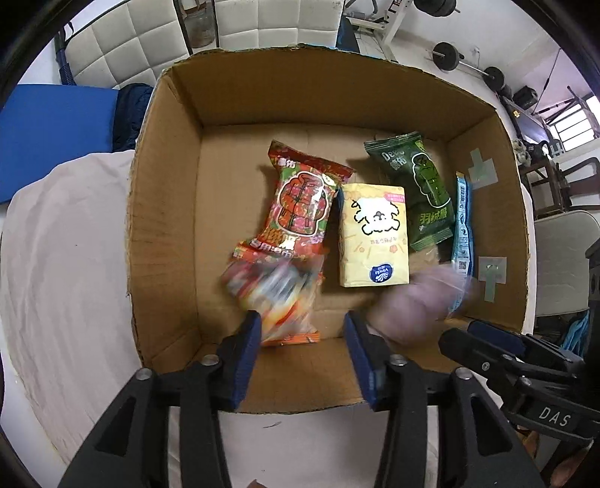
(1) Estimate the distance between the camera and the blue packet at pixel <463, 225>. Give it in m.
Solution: 0.21
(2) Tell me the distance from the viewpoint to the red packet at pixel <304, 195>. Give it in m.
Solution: 0.20
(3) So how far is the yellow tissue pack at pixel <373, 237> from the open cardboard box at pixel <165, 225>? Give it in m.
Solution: 0.17
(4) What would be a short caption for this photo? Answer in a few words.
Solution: Colourful snack packets in a carton
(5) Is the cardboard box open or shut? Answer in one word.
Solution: Open
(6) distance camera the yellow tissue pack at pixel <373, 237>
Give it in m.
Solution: 0.19
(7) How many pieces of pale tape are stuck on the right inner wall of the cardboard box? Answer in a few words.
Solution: Two pieces
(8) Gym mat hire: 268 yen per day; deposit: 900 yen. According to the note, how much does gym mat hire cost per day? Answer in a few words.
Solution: 268 yen
